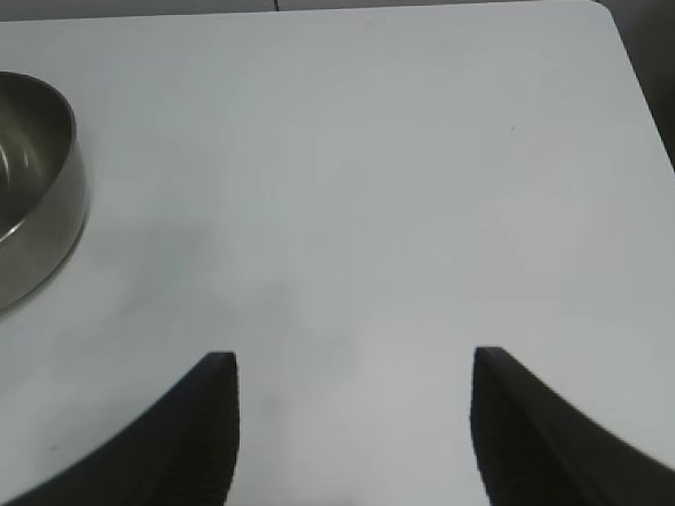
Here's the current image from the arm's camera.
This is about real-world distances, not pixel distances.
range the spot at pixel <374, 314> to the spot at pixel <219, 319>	0.10 m
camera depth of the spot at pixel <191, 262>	0.40 m
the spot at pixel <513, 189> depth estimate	0.43 m
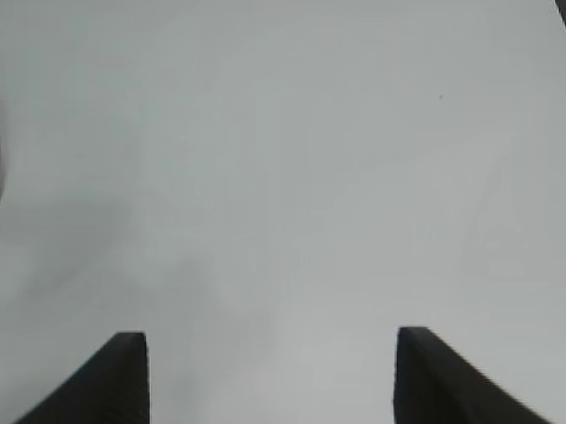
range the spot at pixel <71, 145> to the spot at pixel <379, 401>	0.28 m
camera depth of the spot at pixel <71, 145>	0.45 m
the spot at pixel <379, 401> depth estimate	0.32 m
